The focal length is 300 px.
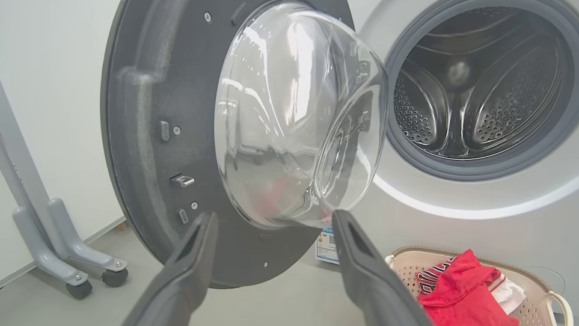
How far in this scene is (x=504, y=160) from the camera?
1.766ft

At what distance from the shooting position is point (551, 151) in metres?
0.502

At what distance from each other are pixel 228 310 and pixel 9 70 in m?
0.734

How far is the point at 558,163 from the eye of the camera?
1.660ft

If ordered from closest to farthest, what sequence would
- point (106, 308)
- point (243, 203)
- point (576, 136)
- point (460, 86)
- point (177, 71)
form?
point (177, 71)
point (243, 203)
point (576, 136)
point (106, 308)
point (460, 86)

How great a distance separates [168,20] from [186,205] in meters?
0.145

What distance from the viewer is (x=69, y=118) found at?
0.736 meters

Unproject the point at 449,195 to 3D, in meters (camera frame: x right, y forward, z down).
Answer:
(0.316, 0.596, 0.067)

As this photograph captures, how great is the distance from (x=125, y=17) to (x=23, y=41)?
26.09 inches

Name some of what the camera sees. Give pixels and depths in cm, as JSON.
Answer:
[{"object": "grey wheeled stand", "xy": [47, 260], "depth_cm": 76.0}]

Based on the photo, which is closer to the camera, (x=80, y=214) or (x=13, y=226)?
(x=13, y=226)

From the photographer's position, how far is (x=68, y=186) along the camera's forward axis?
77.1cm

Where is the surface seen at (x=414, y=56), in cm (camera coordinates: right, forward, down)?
(33.0, 79.6, -28.0)

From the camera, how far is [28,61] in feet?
2.036

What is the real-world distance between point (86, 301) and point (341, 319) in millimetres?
620

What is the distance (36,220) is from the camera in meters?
0.727

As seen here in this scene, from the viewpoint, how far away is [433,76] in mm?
802

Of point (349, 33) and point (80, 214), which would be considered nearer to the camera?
point (349, 33)
